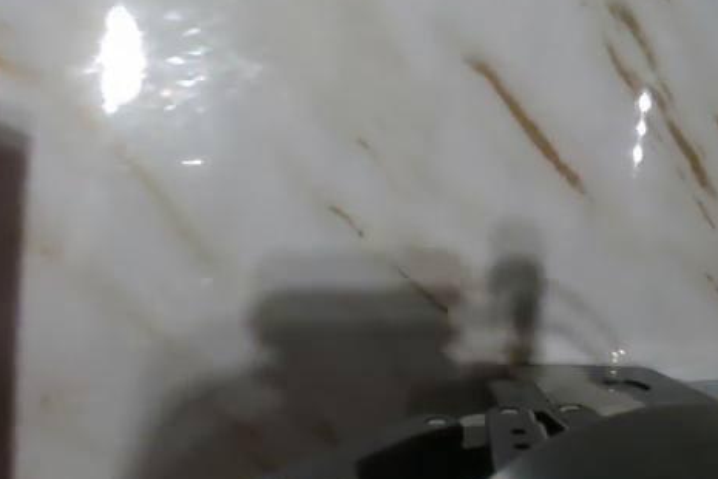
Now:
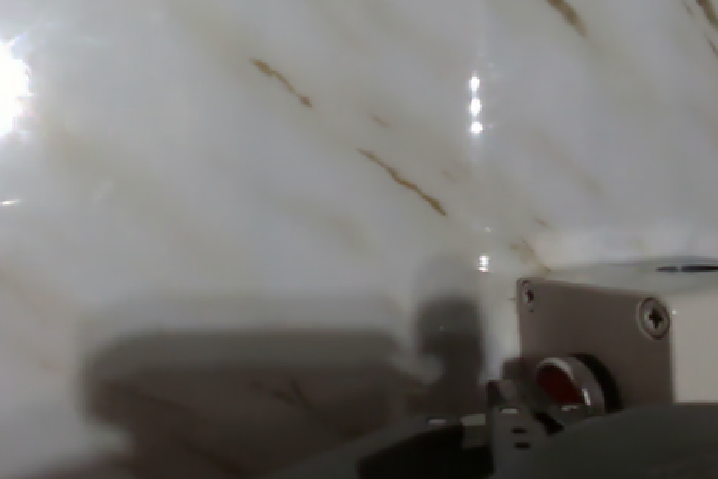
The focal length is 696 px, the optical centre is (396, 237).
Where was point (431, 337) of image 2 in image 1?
[431, 398]
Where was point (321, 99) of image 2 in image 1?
[373, 230]
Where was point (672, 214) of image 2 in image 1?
[643, 331]
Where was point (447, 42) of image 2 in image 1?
[470, 194]
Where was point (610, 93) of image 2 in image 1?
[600, 236]
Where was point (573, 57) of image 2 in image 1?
[572, 208]
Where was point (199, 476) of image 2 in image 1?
[261, 464]
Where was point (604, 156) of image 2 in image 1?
[588, 283]
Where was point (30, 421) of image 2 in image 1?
[166, 413]
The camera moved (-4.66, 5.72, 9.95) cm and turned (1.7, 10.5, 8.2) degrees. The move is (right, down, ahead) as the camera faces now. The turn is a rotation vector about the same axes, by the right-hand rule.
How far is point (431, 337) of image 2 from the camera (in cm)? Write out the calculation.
In image 1: (431, 398)
Lens distortion: small
With the camera's turn undone = (431, 398) rotated by (-1.7, -10.5, -8.2) degrees = (328, 423)
Parallax in x = 328 - 431 = -103 px
Pixels from centre = 328 - 396 = -68 px
Depth = (focal length * move right - pixels from centre * move ahead) / parallax = (696 * (-4.66) - (-68) * 9.95) / (-103) = (-3243.36 - (-676.6)) / (-103) = -2566.76 / (-103) = 24.9 cm
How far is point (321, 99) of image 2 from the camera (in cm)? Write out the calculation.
In image 1: (373, 230)
Lens distortion: small
With the camera's turn undone = (373, 230) rotated by (-1.7, -10.5, -8.2) degrees = (244, 263)
Parallax in y = 263 - 99 = 164 px
Pixels from centre = 263 - 237 = 26 px
Depth = (focal length * move down - pixels from centre * move ahead) / parallax = (696 * 5.72 - 26 * 9.95) / 164 = (3981.12 - 258.7) / 164 = 3722.42 / 164 = 22.7 cm
